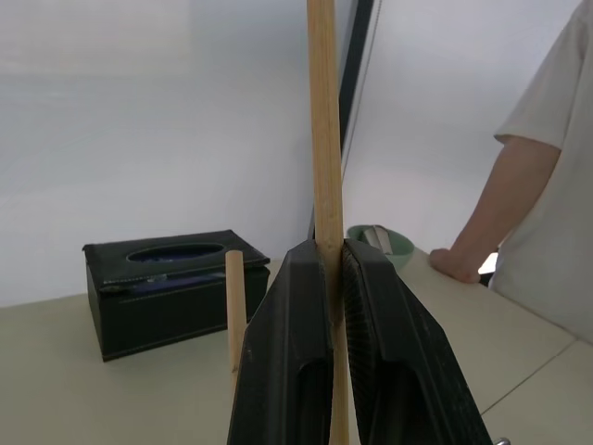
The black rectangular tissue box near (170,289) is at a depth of 0.405 m.
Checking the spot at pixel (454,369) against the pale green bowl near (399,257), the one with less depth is the spot at pixel (454,369).
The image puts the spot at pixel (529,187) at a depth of 0.631 m.
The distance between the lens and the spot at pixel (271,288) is 0.074 m.
